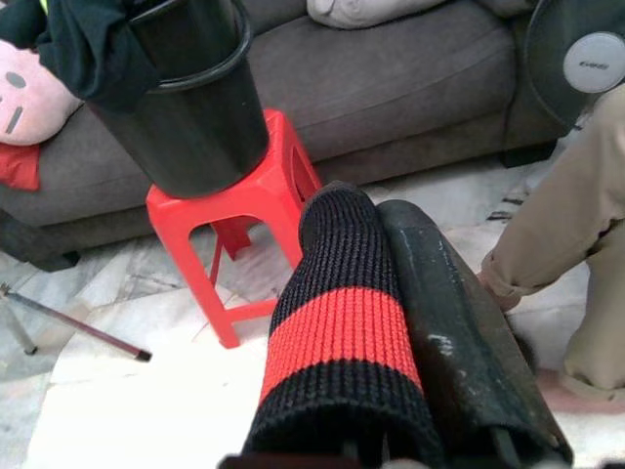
Operator: Is point (127, 359) nearer than 140 centimetres to the camera or not?
Robot: Yes.
Operator: Distance of point (587, 327) from camera < 100 centimetres?
Robot: Yes.
Operator: Could you estimate how far point (35, 342) is from the camera (cm)? Answer in a sentence.
Robot: Point (35, 342) appears at a camera distance of 117.2 centimetres.
Operator: How far away from the viewer does point (495, 310) sit (cm)? Answer in a sentence.
Robot: The camera sees point (495, 310) at a depth of 7.0 centimetres.
Operator: Point (124, 339) vs point (162, 117): how much deeper into the scene is the first (cm)? Answer in a sentence.
Robot: Relative to point (162, 117), point (124, 339) is further back by 53.6 centimetres.
